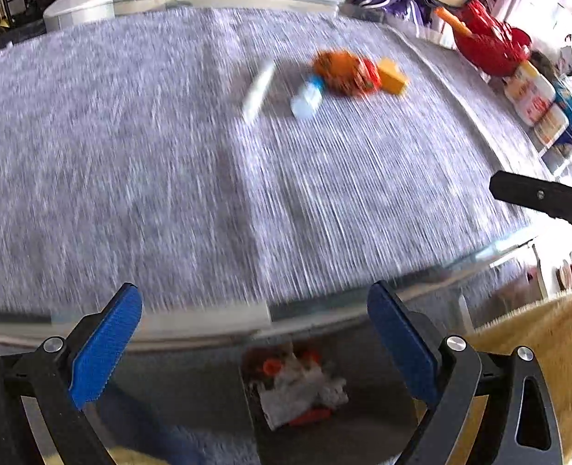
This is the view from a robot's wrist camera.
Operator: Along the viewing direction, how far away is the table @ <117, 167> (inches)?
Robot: About 6.5 in
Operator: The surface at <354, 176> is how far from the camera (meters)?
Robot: About 0.202 m
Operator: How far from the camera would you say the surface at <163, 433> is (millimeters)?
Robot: About 374 mm
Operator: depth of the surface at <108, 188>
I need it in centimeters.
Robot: About 15.6 cm
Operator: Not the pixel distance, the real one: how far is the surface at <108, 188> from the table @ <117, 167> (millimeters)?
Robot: About 18 mm
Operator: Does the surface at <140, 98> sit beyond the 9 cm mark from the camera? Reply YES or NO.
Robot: YES
